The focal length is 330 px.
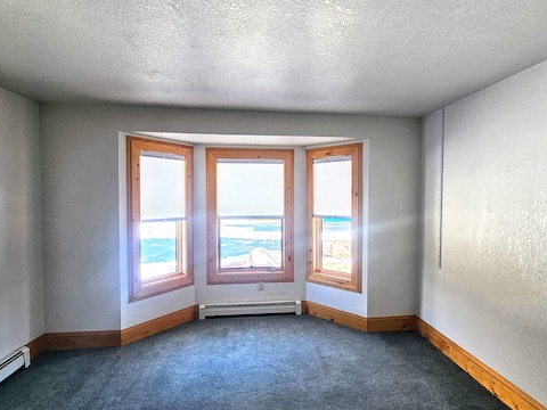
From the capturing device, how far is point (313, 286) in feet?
14.2

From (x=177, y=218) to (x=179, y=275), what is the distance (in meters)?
0.72

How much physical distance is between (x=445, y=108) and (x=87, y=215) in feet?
12.4

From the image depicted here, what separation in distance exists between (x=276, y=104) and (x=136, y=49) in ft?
4.91

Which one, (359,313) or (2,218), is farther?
(359,313)

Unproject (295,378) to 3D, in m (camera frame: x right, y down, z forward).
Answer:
(0.19, 1.48, 2.84)

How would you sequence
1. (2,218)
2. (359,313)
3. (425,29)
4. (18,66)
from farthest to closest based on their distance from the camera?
(359,313)
(2,218)
(18,66)
(425,29)

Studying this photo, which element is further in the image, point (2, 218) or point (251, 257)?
point (251, 257)

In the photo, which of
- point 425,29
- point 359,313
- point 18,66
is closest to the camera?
point 425,29

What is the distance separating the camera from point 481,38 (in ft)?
5.98

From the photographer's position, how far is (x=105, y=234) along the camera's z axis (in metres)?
3.53

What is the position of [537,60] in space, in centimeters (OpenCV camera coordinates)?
(174, -95, 210)

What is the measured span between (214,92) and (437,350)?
10.8 feet

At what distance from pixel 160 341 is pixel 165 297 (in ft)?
1.63

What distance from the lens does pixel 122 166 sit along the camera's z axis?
3.58 meters

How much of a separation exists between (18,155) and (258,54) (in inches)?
98.2

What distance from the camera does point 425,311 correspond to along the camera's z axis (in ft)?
11.9

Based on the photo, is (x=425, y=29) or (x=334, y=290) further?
(x=334, y=290)

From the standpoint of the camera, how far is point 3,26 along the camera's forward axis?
188 centimetres

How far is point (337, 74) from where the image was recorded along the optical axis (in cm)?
245

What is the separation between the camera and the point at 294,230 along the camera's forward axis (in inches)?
174

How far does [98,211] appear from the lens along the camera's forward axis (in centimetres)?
352

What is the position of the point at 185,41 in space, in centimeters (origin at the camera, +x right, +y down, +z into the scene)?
(-51, -95, 198)
